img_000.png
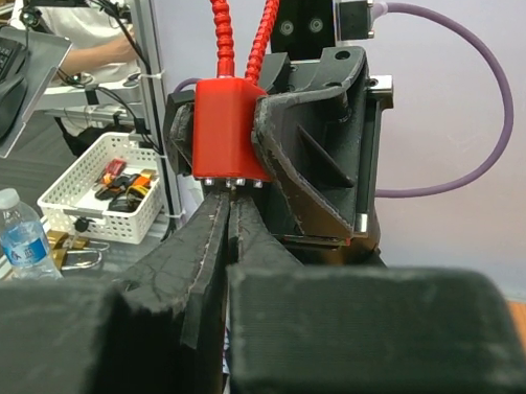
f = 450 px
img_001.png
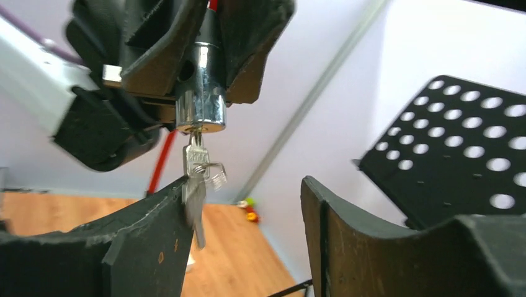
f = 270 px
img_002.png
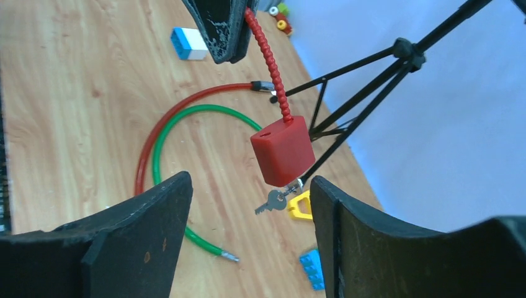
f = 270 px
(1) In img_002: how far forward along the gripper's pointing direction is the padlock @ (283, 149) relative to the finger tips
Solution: 0.007 meters
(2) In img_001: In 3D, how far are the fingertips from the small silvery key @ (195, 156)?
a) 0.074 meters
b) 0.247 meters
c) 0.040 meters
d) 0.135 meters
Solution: c) 0.040 meters
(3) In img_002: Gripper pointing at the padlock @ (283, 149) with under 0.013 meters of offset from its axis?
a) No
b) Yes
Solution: a) No
